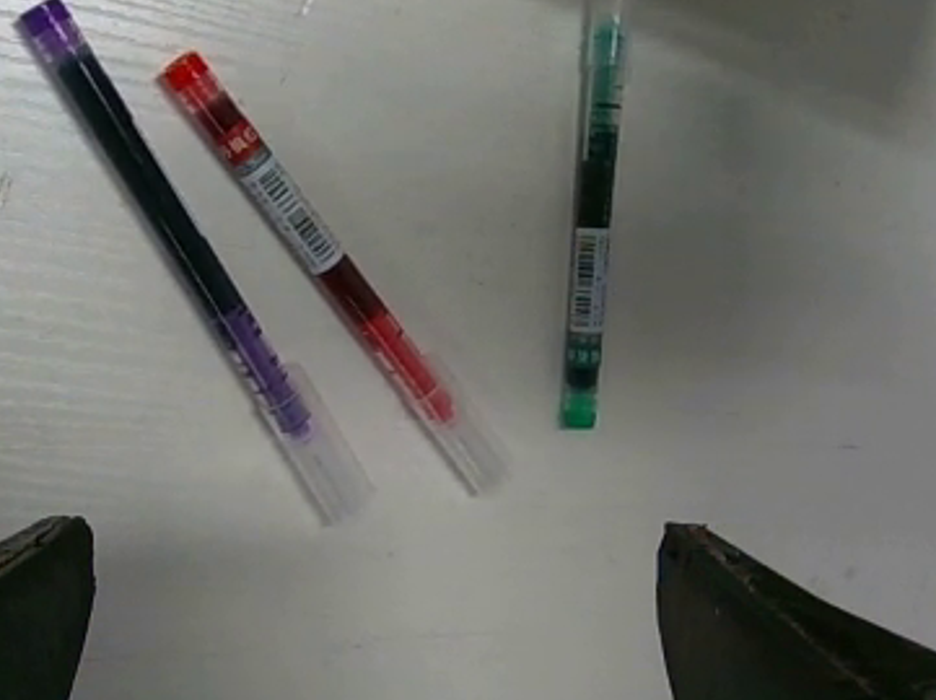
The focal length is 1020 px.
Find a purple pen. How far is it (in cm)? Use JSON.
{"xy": [190, 265], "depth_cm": 23.4}
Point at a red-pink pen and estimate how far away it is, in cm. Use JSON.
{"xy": [330, 270], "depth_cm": 25.0}
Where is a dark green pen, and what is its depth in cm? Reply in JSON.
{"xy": [592, 216], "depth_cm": 28.7}
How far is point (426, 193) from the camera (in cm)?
26.6
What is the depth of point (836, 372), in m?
0.36
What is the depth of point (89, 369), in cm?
23.3
